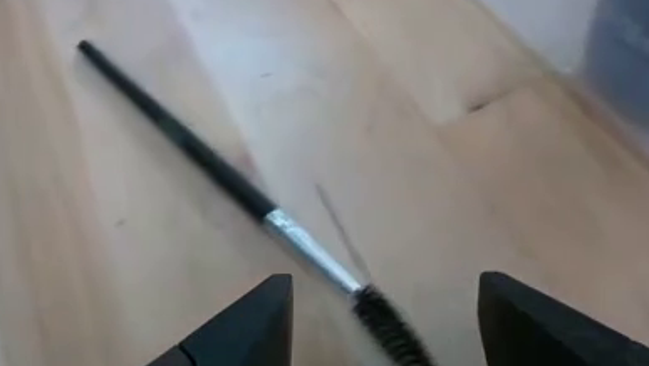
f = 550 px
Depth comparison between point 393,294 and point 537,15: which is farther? point 537,15
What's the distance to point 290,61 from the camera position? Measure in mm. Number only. 171
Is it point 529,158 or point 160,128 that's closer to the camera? point 529,158
